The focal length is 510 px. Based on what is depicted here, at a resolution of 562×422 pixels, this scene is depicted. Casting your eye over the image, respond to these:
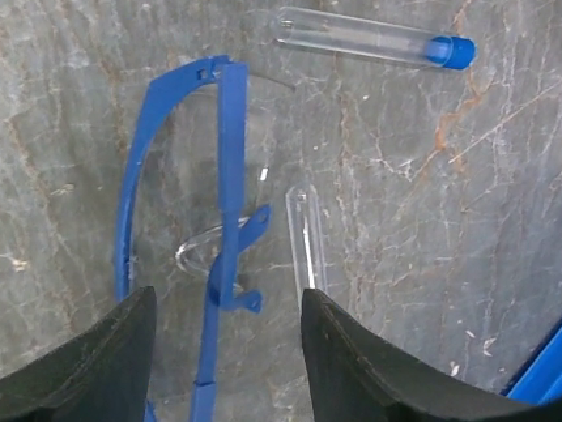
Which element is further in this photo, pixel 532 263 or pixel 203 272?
pixel 532 263

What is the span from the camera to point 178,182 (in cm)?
19.0

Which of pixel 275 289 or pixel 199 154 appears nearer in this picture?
pixel 199 154

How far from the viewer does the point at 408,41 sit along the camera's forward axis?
21.4cm

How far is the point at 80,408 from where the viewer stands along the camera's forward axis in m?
0.071

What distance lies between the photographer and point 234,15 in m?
0.182

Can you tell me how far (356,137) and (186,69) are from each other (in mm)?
90

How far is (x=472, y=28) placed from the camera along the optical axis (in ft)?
0.744

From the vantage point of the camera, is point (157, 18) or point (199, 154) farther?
point (199, 154)

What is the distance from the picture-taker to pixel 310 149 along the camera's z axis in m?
0.210

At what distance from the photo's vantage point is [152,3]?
0.169 m

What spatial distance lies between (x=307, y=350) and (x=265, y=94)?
0.334ft

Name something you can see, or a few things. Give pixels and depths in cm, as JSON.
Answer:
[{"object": "goggles", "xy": [214, 271], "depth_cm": 17.1}]

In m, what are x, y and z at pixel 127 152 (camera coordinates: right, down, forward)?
(-0.055, -0.021, 0.178)

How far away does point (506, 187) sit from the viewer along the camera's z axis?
264 millimetres

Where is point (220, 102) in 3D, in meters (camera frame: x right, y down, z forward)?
(-0.017, -0.030, 0.144)

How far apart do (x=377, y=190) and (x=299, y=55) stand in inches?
2.74

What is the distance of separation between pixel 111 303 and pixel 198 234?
0.141ft
